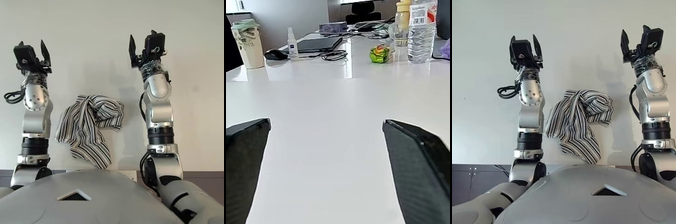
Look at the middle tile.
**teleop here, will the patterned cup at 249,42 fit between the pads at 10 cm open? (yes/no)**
yes

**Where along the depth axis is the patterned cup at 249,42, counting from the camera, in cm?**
69.9 cm

